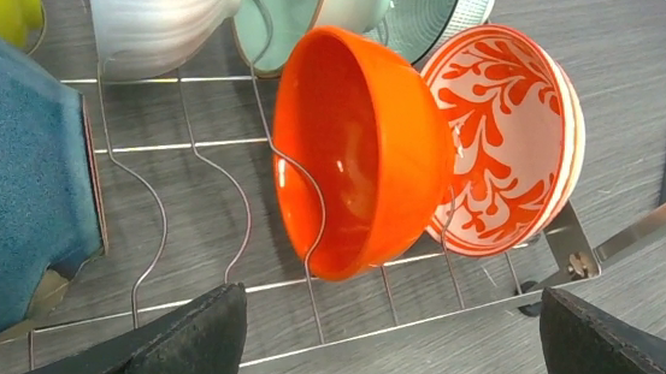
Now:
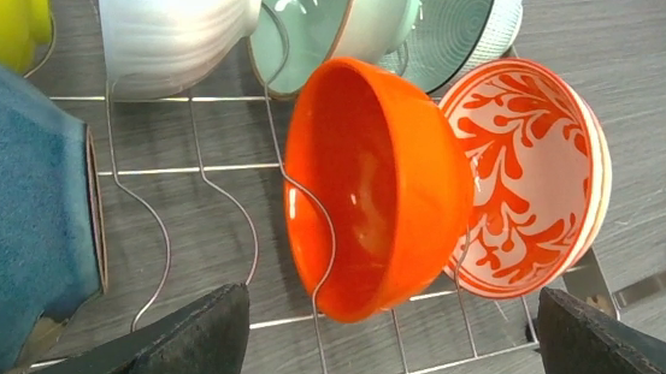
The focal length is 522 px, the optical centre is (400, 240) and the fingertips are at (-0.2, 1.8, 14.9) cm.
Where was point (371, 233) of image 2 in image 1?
[359, 199]
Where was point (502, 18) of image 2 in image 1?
out of view
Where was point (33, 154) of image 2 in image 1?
[33, 114]
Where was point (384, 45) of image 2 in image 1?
[363, 21]
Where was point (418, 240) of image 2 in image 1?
[401, 200]
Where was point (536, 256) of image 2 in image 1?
[518, 217]
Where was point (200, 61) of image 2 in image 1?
[187, 39]
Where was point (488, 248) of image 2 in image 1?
[473, 213]
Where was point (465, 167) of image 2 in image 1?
[447, 136]
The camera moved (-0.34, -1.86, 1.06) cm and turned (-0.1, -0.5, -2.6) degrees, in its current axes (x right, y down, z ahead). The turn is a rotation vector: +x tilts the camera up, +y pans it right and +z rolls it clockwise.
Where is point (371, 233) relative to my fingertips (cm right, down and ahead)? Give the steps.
Same point in image 1: (359, 199)
Lens distortion: small
Corrected for the turn = (359, 199) rotated by (0.1, 0.5, 2.6) degrees = (365, 196)
Shift in y = 196 - 233 = -37 px
Pixels from centre = 196 - 240 = -44 px
Depth = (focal length × move down - pixels from centre × move ahead) / shift = (522 × (-1.86) - (-44) × 1.06) / (-37) = (-970.92 - (-46.64)) / (-37) = -924.28 / (-37) = 25.0 cm
Right of the camera = (x - centre x) × depth / focal length = (371 - 400) × 25.0 / 522 = -1.4 cm
Down from the camera = (y - centre y) × depth / focal length = (233 - 240) × 25.0 / 522 = -0.3 cm
From the fingertips = (right, down, depth) - fingertips = (-1.4, -0.3, 25.0) - (-0.2, 1.8, 14.9) = (-1.2, -2.1, 10.1) cm
Is that point where the fingertips would close? no
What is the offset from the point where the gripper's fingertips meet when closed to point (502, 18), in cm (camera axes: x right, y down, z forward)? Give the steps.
Same point in image 1: out of view, so can't triangulate
Depth by eye ≈ 26.0 cm
Right of the camera = (x - centre x) × depth / focal length = (502 - 400) × 26.0 / 522 = 5.1 cm
Down from the camera = (y - centre y) × depth / focal length = (18 - 240) × 26.0 / 522 = -11.1 cm
From the fingertips = (right, down, depth) - fingertips = (5.1, -11.1, 26.0) - (-0.2, 1.8, 14.9) = (5.3, -12.9, 11.1) cm
Is that point where the fingertips would close? no
